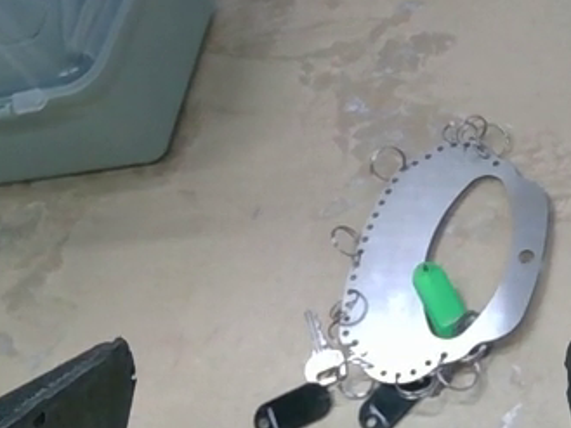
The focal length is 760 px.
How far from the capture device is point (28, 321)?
586 millimetres

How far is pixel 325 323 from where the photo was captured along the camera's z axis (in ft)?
1.534

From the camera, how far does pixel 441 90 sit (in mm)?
530

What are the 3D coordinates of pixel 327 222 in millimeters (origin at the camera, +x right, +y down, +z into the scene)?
(29, 6, 510)

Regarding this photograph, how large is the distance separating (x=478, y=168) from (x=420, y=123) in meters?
0.063

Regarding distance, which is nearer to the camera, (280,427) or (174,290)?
(280,427)

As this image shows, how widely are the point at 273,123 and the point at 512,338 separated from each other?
0.264 m

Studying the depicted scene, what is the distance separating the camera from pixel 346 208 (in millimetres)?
509

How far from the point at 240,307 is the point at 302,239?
0.061 m

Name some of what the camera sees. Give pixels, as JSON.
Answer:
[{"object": "keyring", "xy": [393, 267]}]

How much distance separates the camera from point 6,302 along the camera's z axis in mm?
610

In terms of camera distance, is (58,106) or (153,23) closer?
(58,106)

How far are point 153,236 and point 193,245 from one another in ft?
0.131

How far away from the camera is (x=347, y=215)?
0.507m

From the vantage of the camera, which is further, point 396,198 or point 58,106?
point 58,106

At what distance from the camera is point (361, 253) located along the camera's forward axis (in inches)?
19.03

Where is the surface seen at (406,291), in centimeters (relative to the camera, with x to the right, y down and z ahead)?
(7.4, 4.7, 45.1)

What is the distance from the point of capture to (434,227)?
18.45 inches
